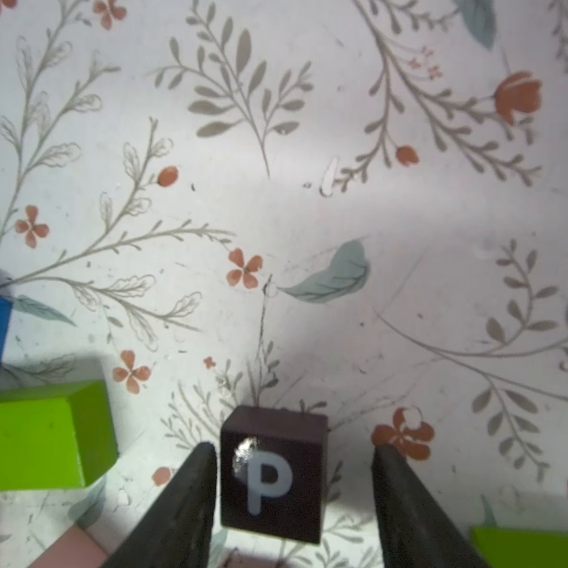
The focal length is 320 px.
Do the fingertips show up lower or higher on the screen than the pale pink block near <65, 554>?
higher
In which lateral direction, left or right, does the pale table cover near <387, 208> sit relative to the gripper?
right
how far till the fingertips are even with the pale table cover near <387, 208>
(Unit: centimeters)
approximately 3.1 centimeters
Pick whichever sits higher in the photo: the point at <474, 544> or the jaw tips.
the jaw tips
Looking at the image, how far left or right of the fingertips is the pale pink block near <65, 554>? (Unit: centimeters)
left 8.1 centimeters
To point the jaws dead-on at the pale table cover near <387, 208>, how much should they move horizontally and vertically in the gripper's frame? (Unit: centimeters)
right 2.7 centimeters / up 6.4 centimeters
